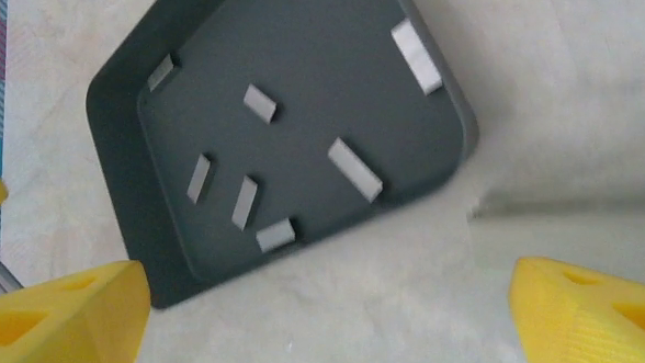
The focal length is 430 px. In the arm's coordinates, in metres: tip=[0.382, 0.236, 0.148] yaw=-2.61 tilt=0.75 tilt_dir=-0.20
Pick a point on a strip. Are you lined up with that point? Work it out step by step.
Strip: pixel (341, 156)
Spot straight below the gripper: (488, 194)
Gap right in the image ~ -0.081 m
Gap up in the image ~ 0.015 m
Image right, in the arm's axes = (cos(yaw), sin(yaw)) = (cos(-2.61), sin(-2.61)) = (-0.862, -0.507)
Image up, in the arm's axes = (-sin(yaw), cos(yaw)) = (0.507, -0.862)
Move = gap right * image right + gap up * image up = -0.081 * (-0.862, -0.507) + 0.015 * (0.507, -0.862) = (0.077, 0.028) m
New position = tip + move = (0.382, 0.236) + (0.077, 0.028) = (0.459, 0.264) m
Length of the move = sqrt(0.077**2 + 0.028**2) = 0.082 m
Lined up (within 0.02 m)? 0.082 >= 0.02, so no
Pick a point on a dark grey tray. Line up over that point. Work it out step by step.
Dark grey tray: pixel (280, 14)
Spot straight below the gripper: (488, 194)
Gap right in the image ~ -0.123 m
Gap up in the image ~ 0.103 m
Image right, in the arm's axes = (cos(yaw), sin(yaw)) = (cos(-2.61), sin(-2.61)) = (-0.862, -0.507)
Image up, in the arm's axes = (-sin(yaw), cos(yaw)) = (0.507, -0.862)
Move = gap right * image right + gap up * image up = -0.123 * (-0.862, -0.507) + 0.103 * (0.507, -0.862) = (0.158, -0.026) m
New position = tip + move = (0.382, 0.236) + (0.158, -0.026) = (0.540, 0.210) m
Length of the move = sqrt(0.158**2 + (-0.026)**2) = 0.160 m
Lined up already (within 0.02 m)? 0.160 >= 0.02, so no
